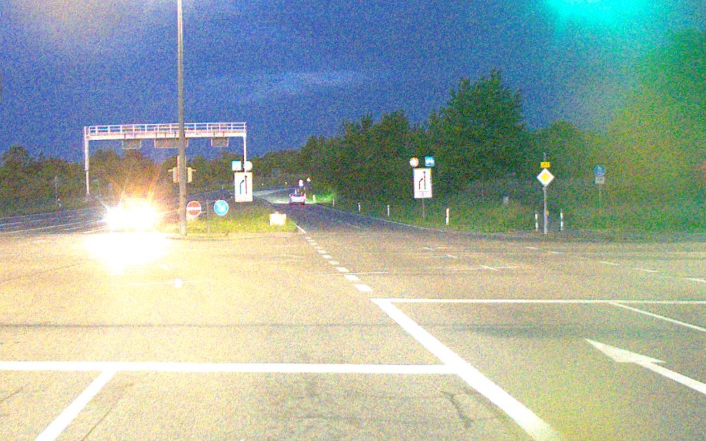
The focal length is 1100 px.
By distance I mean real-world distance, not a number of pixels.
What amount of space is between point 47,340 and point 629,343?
6.63 meters

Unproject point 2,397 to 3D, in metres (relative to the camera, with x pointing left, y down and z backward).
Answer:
(2.85, 1.37, -8.77)

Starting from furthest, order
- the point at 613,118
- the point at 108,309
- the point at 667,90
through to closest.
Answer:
1. the point at 613,118
2. the point at 667,90
3. the point at 108,309

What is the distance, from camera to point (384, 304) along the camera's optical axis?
17.3m

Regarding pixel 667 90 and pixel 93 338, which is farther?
pixel 667 90

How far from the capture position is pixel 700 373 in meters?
10.6

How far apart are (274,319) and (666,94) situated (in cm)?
5124

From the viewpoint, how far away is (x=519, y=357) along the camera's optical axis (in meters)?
11.5

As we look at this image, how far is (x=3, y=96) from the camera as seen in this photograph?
156 feet

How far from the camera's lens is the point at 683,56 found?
206 ft

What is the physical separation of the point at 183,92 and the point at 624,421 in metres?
41.2

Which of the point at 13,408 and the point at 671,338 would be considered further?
the point at 671,338

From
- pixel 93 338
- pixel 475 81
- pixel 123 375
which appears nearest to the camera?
pixel 123 375

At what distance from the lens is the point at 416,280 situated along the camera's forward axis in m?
22.6

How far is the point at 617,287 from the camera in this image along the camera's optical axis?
21308 mm

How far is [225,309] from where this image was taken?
1630cm

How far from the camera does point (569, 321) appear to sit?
49.4 feet

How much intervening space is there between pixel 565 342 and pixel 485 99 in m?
63.7

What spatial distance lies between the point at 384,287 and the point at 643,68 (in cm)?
4745

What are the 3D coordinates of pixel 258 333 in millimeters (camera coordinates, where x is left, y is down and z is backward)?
(1147, 1303, -13247)

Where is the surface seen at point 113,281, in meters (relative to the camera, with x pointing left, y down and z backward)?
(4.84, 1.19, -22.00)

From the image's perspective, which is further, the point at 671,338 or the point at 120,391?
the point at 671,338

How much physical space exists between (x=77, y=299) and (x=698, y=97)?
5014 cm
